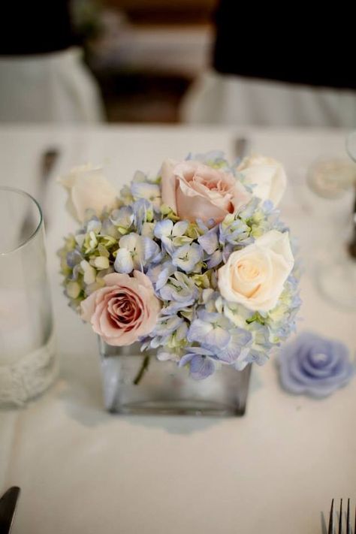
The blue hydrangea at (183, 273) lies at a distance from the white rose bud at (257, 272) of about 5.2 centimetres.
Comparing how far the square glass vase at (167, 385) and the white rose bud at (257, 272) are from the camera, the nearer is the white rose bud.
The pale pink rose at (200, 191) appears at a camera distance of 66.9 centimetres.
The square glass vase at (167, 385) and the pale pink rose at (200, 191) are 17.6 centimetres apart.
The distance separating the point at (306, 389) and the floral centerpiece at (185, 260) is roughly 19.1 centimetres.
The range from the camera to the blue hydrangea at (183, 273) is 65.9 centimetres.
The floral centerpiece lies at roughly 65.7 centimetres from the camera.
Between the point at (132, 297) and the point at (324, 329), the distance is 24.4 centimetres.
